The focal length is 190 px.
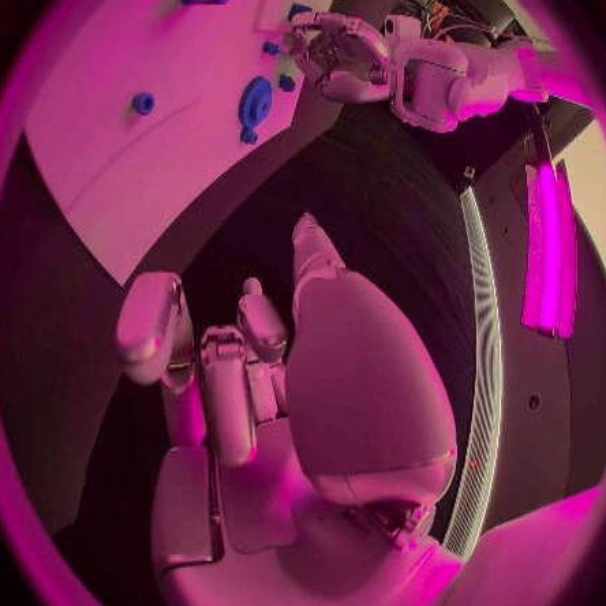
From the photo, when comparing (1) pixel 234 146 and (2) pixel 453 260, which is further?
(2) pixel 453 260

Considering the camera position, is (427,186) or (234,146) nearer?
(234,146)

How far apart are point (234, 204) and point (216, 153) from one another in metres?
0.148

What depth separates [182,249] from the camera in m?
0.261

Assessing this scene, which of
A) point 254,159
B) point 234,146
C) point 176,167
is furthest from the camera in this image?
point 254,159

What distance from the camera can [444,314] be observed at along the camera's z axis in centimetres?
95.7

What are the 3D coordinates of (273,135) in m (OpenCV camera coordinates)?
(-0.063, -0.280, 0.322)

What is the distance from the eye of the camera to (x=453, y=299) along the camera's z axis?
1035 mm

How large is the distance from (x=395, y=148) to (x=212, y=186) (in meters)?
1.839

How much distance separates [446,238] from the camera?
1228 millimetres

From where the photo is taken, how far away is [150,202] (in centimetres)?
14.7

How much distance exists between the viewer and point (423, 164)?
153.3 cm

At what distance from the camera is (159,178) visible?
0.141 m

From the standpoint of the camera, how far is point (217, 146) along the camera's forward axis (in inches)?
7.83

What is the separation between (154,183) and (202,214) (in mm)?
132

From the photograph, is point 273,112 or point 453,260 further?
point 453,260

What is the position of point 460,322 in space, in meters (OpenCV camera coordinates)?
(1.110, 0.107, 1.004)

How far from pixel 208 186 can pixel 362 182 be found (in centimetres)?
104.1

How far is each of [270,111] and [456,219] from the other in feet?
6.948

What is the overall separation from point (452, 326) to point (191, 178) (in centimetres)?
138.2

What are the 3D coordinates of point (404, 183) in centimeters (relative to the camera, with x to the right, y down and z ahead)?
(80.3, -76.7, 121.3)

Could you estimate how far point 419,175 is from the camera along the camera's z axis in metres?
1.388

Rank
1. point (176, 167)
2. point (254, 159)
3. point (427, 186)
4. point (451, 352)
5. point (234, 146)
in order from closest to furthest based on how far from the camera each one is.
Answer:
point (176, 167) < point (234, 146) < point (254, 159) < point (451, 352) < point (427, 186)
